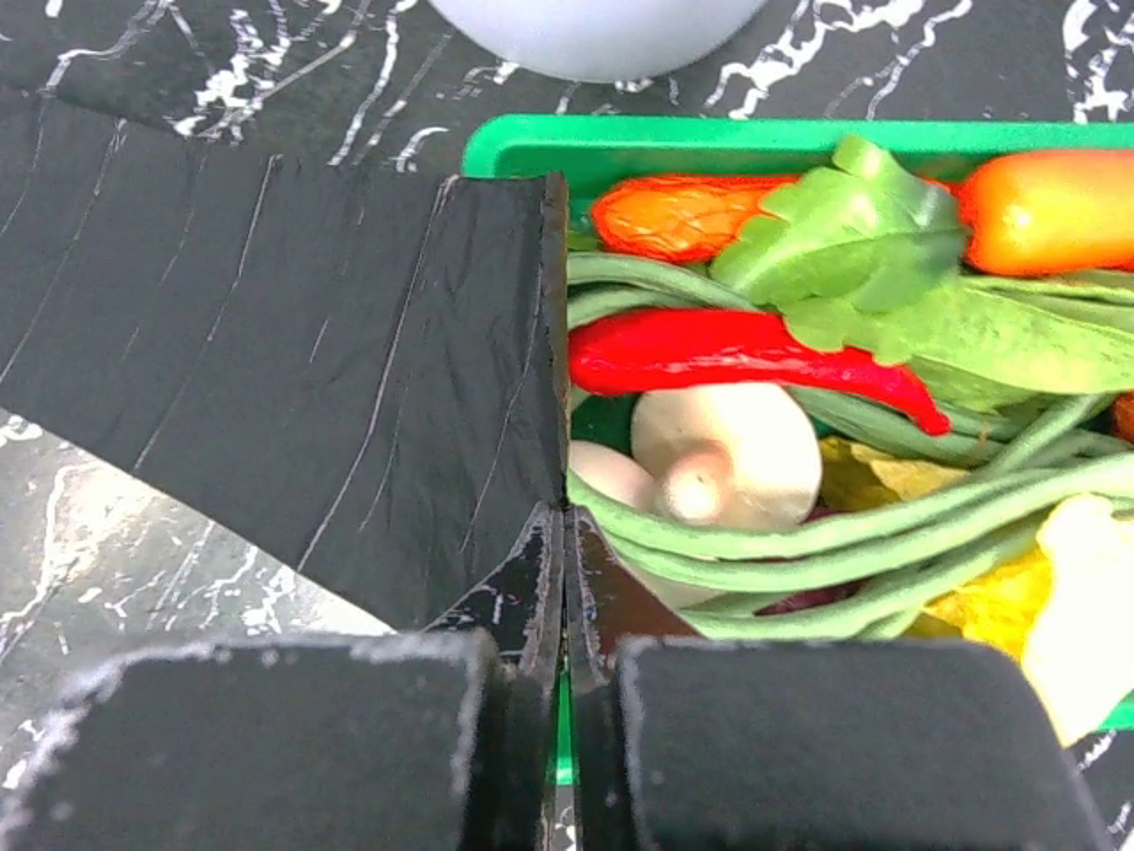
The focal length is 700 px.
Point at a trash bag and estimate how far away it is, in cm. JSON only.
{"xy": [309, 350], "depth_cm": 29.3}
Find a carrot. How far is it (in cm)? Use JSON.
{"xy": [1046, 211], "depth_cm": 24.9}
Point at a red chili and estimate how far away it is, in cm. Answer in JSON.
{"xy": [660, 346], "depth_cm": 25.6}
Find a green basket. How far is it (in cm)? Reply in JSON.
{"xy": [596, 151], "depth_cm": 25.0}
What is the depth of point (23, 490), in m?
0.292
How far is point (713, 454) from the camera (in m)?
0.266
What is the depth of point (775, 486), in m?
0.269
